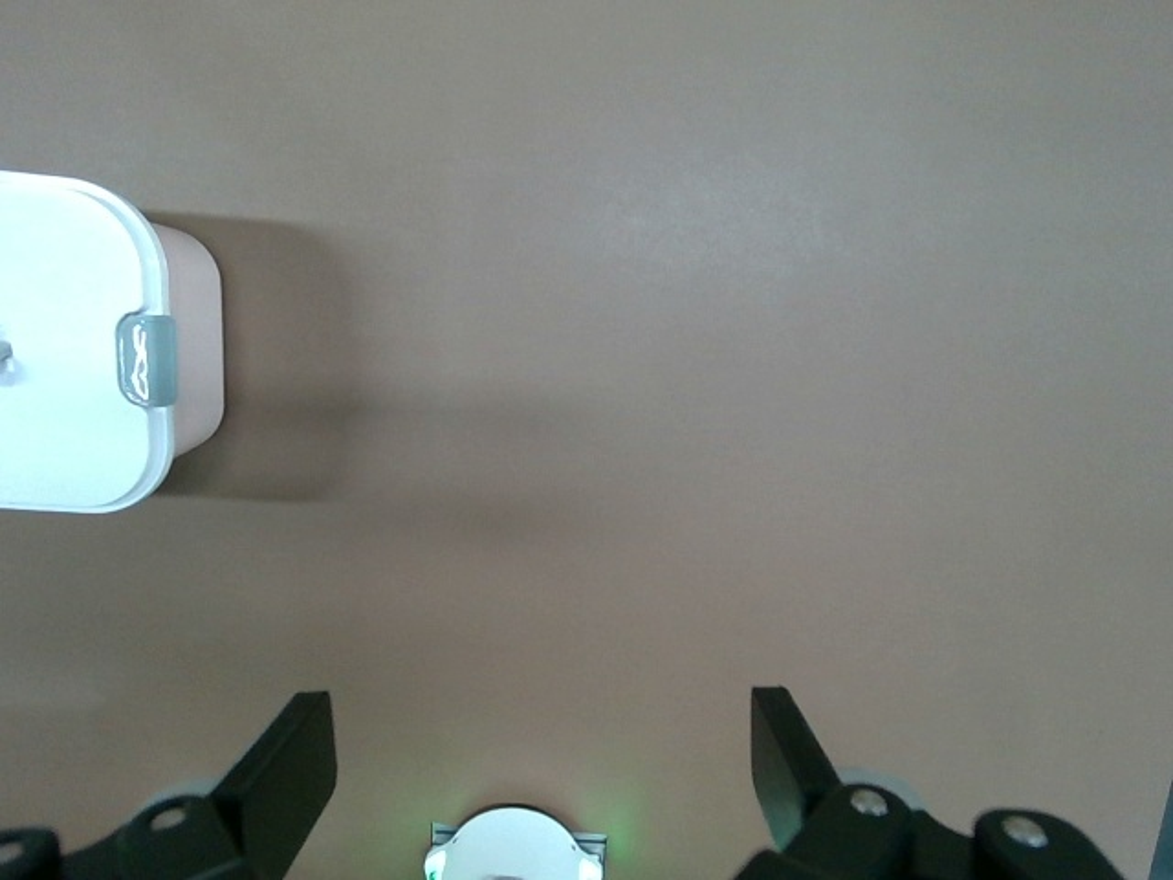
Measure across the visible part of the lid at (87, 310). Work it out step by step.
Real size ≈ 23.4 cm
Edges: (87, 184), (87, 510)
Size in the image = 510 - 184 = 326 px
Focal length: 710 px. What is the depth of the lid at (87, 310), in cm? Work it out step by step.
Depth = focal length · real size / size in the image = 710 · 23.4 / 326 = 51.0 cm
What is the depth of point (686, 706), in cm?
71.7
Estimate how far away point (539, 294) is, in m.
0.635
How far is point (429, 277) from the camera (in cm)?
63.3
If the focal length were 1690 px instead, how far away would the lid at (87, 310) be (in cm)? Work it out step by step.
Depth = focal length · real size / size in the image = 1690 · 23.4 / 326 = 121.3 cm
